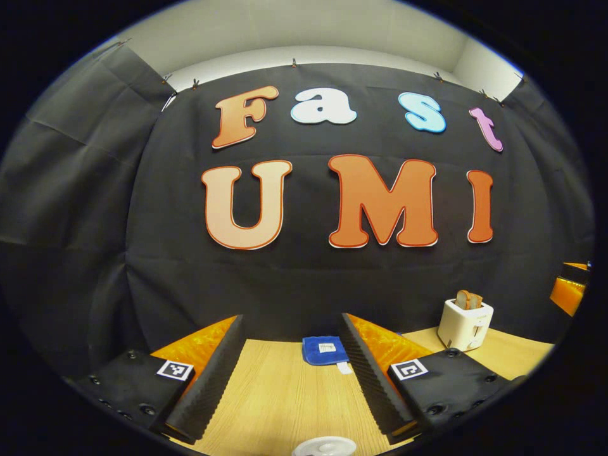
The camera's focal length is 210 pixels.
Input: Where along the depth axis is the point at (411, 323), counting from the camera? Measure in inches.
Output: About 22.4 in.
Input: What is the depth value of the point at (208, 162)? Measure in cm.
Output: 64.0 cm from the camera.
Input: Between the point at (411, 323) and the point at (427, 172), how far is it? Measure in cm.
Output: Best guess: 57.6 cm.
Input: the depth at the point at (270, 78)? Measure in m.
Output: It's roughly 0.635 m from the lens.
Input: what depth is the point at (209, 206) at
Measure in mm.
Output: It's roughly 624 mm from the lens.
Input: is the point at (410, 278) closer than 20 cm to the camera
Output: no
